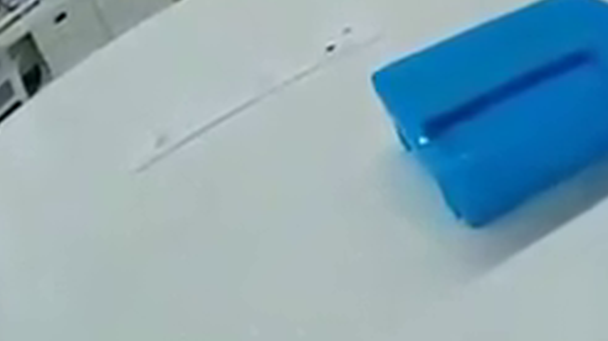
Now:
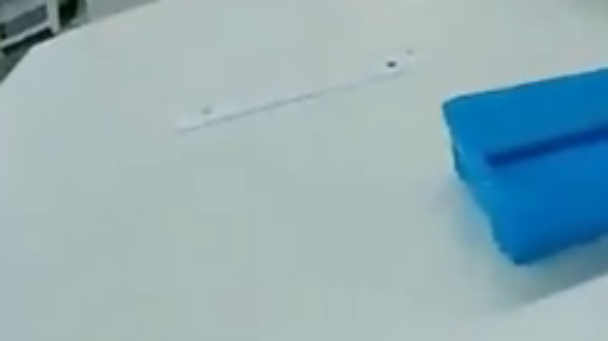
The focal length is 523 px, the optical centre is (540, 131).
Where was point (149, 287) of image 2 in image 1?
[134, 330]
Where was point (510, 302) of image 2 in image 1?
[474, 271]
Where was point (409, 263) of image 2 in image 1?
[367, 248]
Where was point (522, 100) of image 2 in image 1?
[454, 55]
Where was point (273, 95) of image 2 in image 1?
[222, 108]
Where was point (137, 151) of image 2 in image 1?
[106, 199]
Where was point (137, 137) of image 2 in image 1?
[104, 184]
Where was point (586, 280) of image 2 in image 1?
[548, 230]
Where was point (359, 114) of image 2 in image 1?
[305, 107]
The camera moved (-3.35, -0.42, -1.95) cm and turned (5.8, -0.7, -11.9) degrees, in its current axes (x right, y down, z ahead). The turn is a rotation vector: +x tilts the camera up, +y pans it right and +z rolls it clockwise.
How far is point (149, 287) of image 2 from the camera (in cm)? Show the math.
Match in image 1: (134, 330)
Lens distortion: too large to triangulate
Depth by eye ~ 26.2 cm
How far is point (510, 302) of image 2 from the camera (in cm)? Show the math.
Match in image 1: (474, 271)
Lens distortion: too large to triangulate
Depth by eye ~ 28.1 cm
